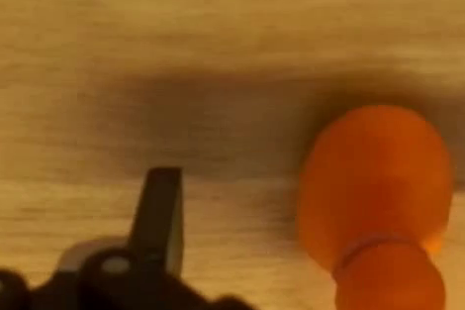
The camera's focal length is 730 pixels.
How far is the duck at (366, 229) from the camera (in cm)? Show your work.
Actual size ~ 3.3 cm
Endpoints: (297, 229), (446, 229)
Size in the image = 446 - 297 = 149 px
Depth = focal length * actual size / size in the image = 730 * 3.3 / 149 = 16.2 cm
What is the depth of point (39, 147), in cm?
18.1
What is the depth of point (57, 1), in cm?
16.1
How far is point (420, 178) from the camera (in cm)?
15.6
